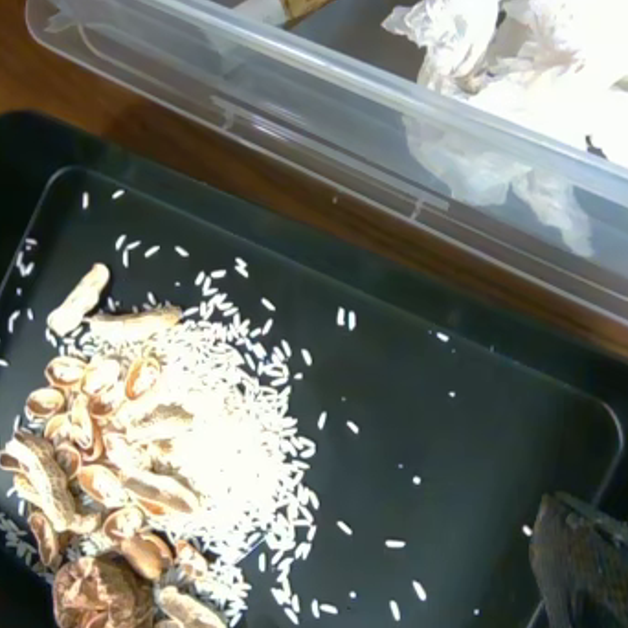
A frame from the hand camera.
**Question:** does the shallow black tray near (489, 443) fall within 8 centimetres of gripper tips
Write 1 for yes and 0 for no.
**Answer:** 0

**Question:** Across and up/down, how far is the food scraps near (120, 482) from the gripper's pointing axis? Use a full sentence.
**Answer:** The alignment correction needed for the food scraps near (120, 482) in the gripper's frame is 5.2 centimetres left and 9.2 centimetres down.

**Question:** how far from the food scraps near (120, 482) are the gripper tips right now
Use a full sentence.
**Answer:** The straight-line distance between the gripper tips and the food scraps near (120, 482) is 15.6 centimetres.

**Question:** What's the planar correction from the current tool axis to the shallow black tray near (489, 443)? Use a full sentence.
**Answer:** In the gripper's frame, pointing the fingers straight at the shallow black tray near (489, 443) calls for a shift of 8.3 centimetres right and 5.6 centimetres down.

